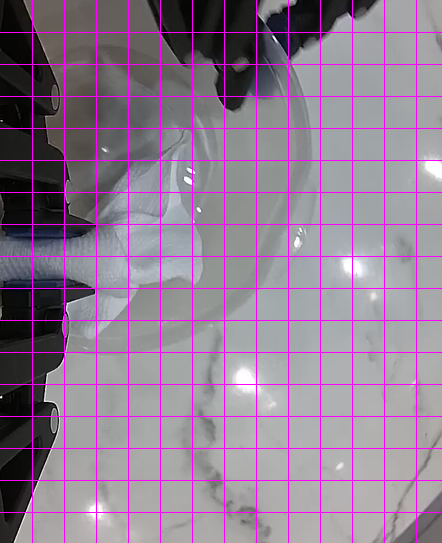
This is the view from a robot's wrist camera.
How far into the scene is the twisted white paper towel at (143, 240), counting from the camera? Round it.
about 15 centimetres
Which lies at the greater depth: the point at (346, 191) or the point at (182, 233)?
the point at (346, 191)
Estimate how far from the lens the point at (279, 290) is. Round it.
about 28 centimetres
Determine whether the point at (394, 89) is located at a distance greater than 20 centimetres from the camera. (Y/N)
Y
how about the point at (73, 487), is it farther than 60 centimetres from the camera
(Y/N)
N
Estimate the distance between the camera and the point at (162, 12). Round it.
about 11 centimetres
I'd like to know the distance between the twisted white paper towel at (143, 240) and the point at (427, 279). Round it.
about 26 centimetres
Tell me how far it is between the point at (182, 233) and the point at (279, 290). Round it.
about 14 centimetres
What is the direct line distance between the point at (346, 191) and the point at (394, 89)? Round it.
about 9 centimetres
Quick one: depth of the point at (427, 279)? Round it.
about 32 centimetres
